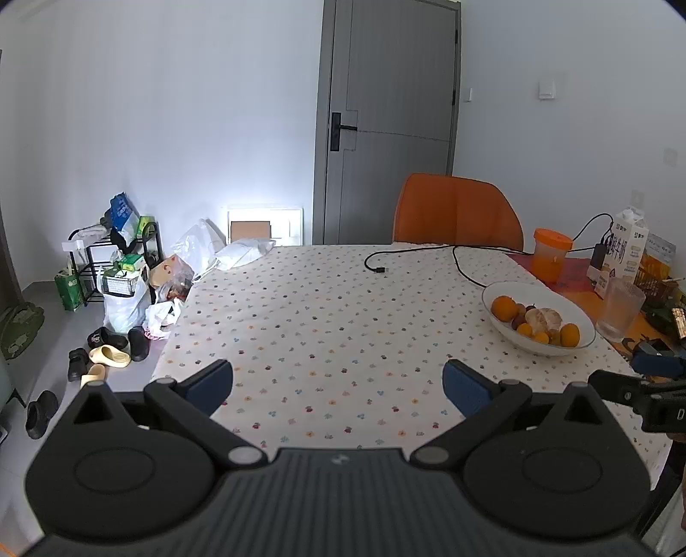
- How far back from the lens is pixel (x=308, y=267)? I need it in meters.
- 0.619 m
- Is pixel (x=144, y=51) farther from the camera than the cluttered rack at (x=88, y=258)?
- no
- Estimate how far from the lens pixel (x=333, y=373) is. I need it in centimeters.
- 35.6 cm
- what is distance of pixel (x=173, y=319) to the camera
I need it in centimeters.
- 152.5 cm
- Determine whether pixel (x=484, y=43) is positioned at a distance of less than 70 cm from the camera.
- no
